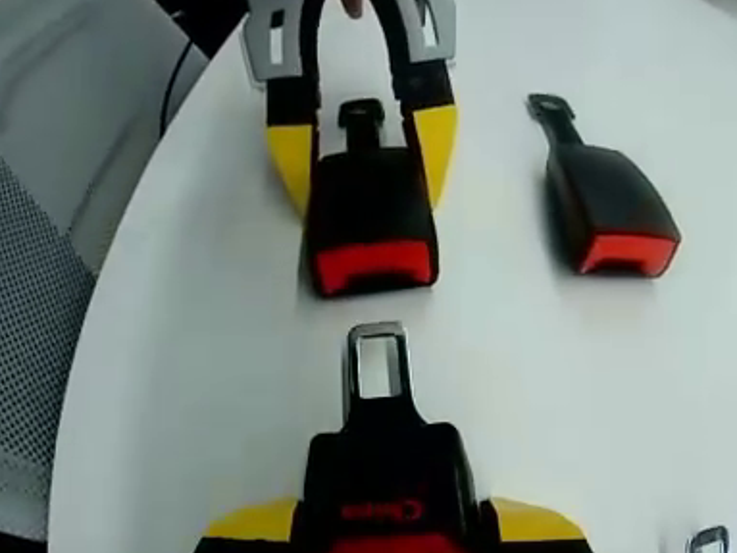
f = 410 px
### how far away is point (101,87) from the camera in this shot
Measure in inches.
10.1

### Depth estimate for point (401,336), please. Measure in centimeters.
13.7

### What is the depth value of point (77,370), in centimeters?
15.2

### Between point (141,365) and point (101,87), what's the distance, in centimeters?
25.5

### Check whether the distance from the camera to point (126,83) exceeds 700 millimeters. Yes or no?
No.

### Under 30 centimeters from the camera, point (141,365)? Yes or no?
Yes.

